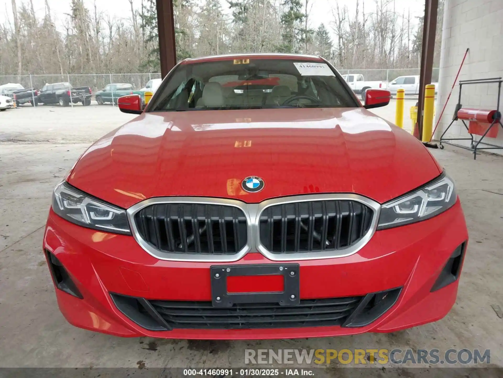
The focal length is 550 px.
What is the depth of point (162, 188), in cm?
238.0
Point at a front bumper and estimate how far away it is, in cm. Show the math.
Location: (318, 278)
Endpoints: (58, 290), (457, 281)
Span in pixels = sqrt((457 - 58)**2 + (290 - 281)**2) = 399 px
Real span ~ 171.4 cm
Distance from the camera = focal length * real span / span in pixels = 550 * 171.4 / 399 = 236.3 cm
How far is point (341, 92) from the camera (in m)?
2.822
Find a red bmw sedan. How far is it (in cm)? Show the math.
Location: (254, 211)
Endpoints: (49, 217), (459, 208)
Span in pixels = sqrt((459 - 49)**2 + (217 - 208)**2) = 410 px
Real span ~ 177.3 cm
Distance from the camera = focal length * real span / span in pixels = 550 * 177.3 / 410 = 237.8 cm
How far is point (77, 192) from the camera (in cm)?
242.1
